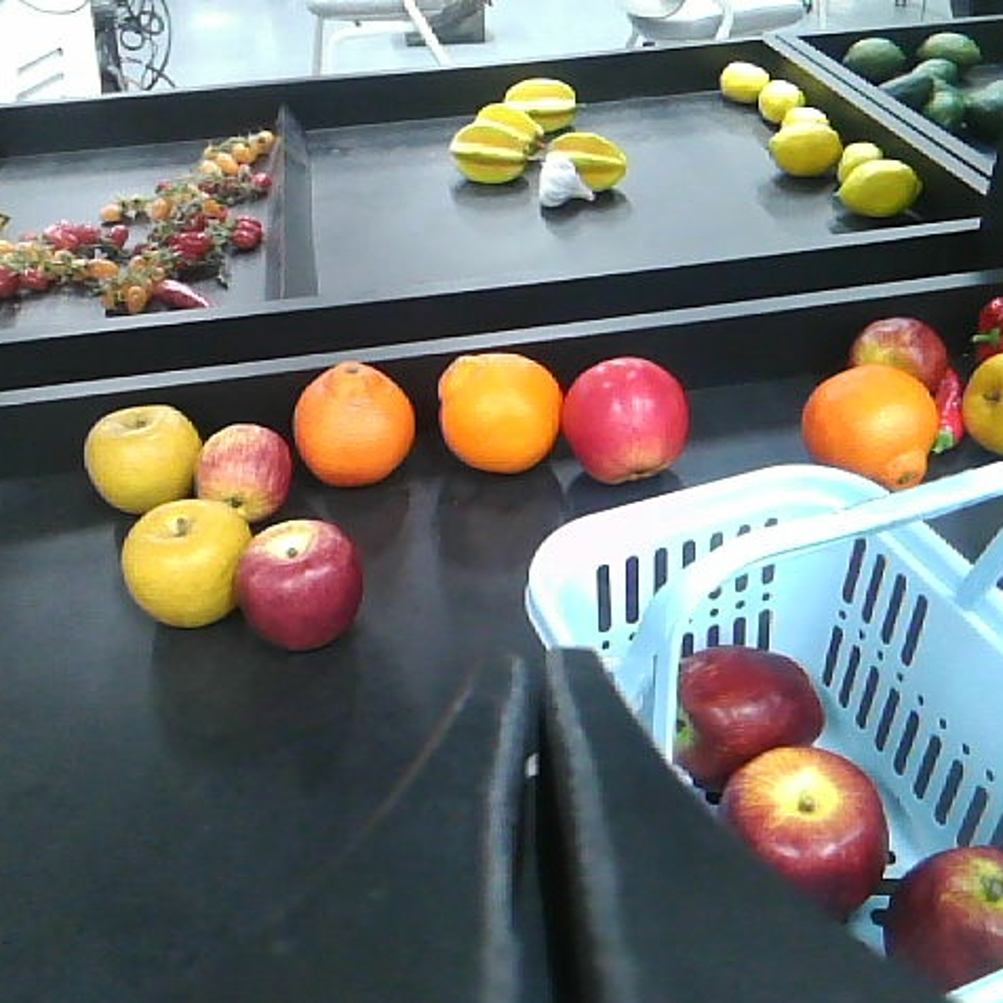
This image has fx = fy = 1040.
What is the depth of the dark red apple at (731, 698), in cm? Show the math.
True span ≈ 5.9 cm
Endpoints: (706, 649), (760, 754)
Span in the image = sqrt((760 - 706)^2 + (754 - 649)^2) = 118 px
Distance = focal length * true span / span in the image = 1040 * 5.9 / 118 = 52.0 cm
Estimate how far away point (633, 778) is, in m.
0.088
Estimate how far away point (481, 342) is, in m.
0.845
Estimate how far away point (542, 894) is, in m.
0.131
